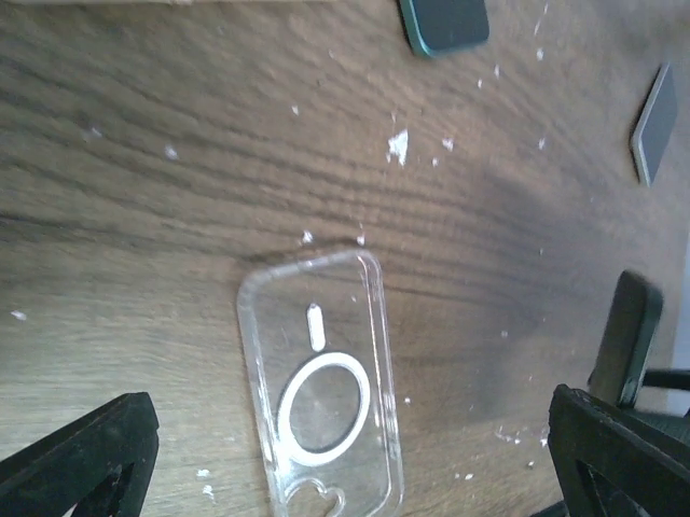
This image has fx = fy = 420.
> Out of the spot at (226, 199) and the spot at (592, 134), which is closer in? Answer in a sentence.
I'd say the spot at (226, 199).
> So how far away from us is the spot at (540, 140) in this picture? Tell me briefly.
Depth: 32.8 centimeters.
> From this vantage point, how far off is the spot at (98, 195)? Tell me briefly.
14.2 centimeters, roughly.
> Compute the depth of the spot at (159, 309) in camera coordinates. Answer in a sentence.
It's 15.8 centimeters away.
